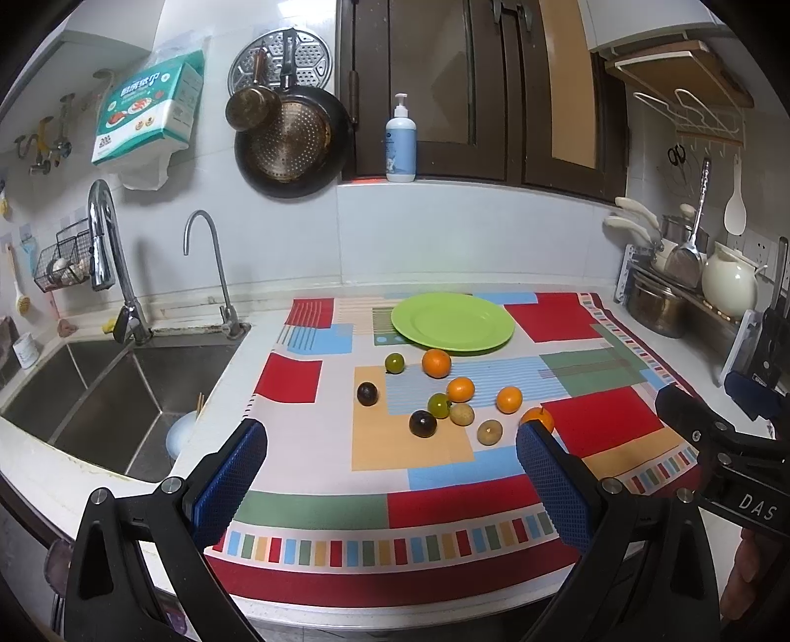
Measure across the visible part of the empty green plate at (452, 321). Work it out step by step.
Actual span ~ 21.7 cm
Edges: (394, 306), (511, 337)
Span in pixels = sqrt((511 - 394)**2 + (337 - 306)**2) = 121 px
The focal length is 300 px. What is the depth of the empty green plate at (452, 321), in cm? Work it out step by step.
Depth = focal length * actual span / span in pixels = 300 * 21.7 / 121 = 53.8 cm
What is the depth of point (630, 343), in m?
0.472
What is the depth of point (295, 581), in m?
0.172
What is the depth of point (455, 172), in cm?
57.3
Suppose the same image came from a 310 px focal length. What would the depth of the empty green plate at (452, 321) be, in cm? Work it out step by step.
Depth = focal length * actual span / span in pixels = 310 * 21.7 / 121 = 55.6 cm
